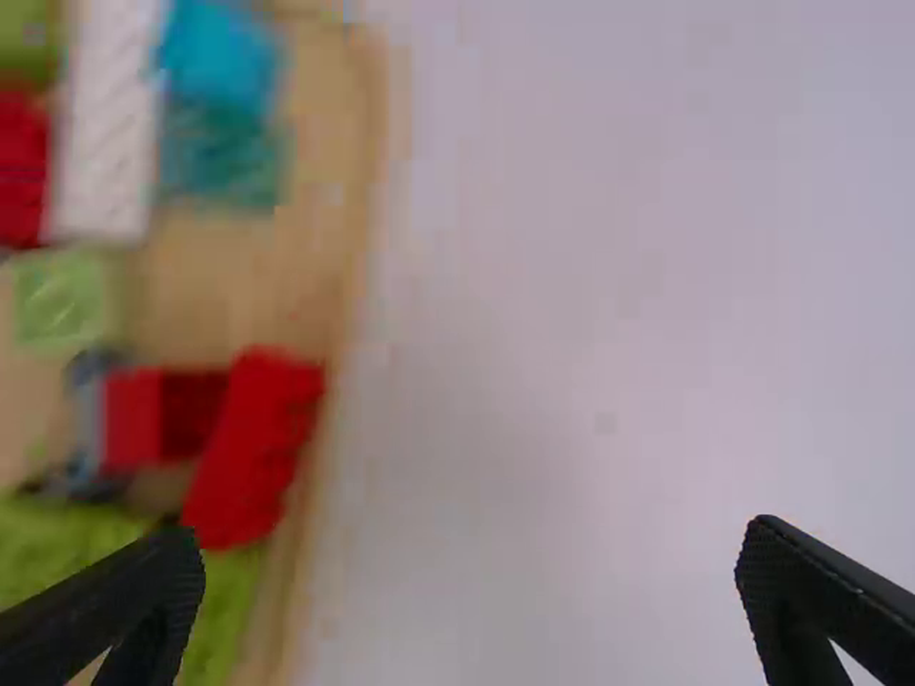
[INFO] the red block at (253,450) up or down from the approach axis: down
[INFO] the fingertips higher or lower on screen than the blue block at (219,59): lower
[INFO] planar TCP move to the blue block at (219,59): 9 cm left and 8 cm up
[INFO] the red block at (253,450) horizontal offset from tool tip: 7 cm left
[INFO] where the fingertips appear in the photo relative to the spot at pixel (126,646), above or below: above
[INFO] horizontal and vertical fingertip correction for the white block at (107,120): 13 cm left and 6 cm up
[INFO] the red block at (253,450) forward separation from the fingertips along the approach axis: 8 cm
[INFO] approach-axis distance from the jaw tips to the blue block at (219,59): 15 cm
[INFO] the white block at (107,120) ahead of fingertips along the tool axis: 15 cm
